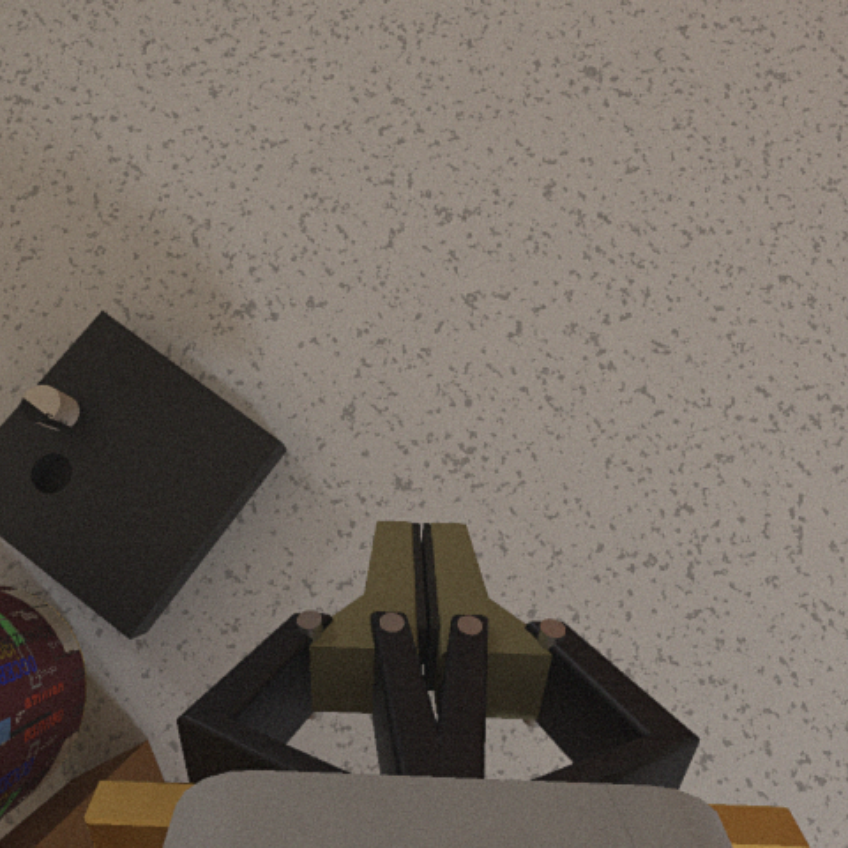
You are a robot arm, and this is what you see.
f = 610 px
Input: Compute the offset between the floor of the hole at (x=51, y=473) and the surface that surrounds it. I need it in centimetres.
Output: Approximately 0.9 centimetres.
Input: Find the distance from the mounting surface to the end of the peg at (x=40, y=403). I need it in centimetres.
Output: Approximately 1.4 centimetres.
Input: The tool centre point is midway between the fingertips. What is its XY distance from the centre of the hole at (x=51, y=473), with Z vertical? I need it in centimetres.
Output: Approximately 12.2 centimetres.
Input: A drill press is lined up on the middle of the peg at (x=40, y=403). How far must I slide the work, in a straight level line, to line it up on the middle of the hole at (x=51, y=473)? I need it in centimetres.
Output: Approximately 2.1 centimetres.
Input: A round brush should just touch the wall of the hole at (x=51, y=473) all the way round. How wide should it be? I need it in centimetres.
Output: Approximately 1.4 centimetres.
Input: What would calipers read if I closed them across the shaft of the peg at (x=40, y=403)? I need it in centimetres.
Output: Approximately 1.3 centimetres.
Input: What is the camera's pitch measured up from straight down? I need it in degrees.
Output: Approximately 13 deg.
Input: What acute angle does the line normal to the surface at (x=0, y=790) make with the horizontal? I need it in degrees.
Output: Approximately 0 deg.
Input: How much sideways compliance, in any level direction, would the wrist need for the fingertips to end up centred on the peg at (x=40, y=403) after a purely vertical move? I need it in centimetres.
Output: Approximately 12.7 centimetres.
